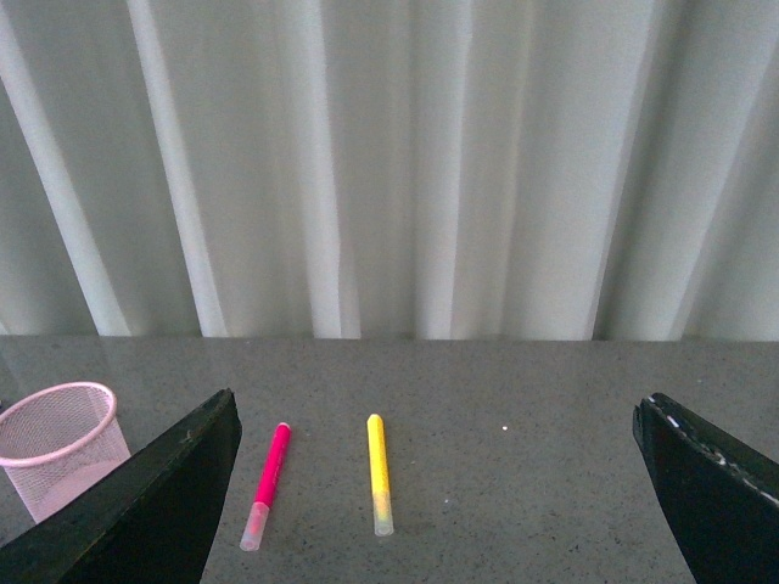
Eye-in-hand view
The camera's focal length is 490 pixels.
sensor-to-pink pen distance (m):
0.43
Vertical fingertip aim correction toward the pink pen (wrist cam):
down
gripper lateral delta to the pink pen (m):
left: 0.12
